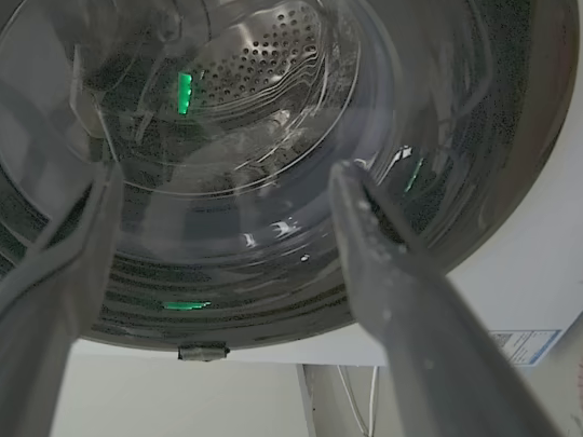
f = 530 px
The range from the camera to the spot at (x=154, y=418) is 1294 mm.
Looking through the camera, the spot at (x=153, y=315) is about 487 mm away.
Of the two, the spot at (x=258, y=408) and the spot at (x=355, y=60), the farther is the spot at (x=258, y=408).
Going straight from the spot at (x=153, y=315) to the spot at (x=190, y=340) covers 42 mm.
Of the spot at (x=204, y=434) and the spot at (x=207, y=305), the more distant from the viewpoint is the spot at (x=204, y=434).
From the lens, the spot at (x=190, y=340) is about 502 mm away.
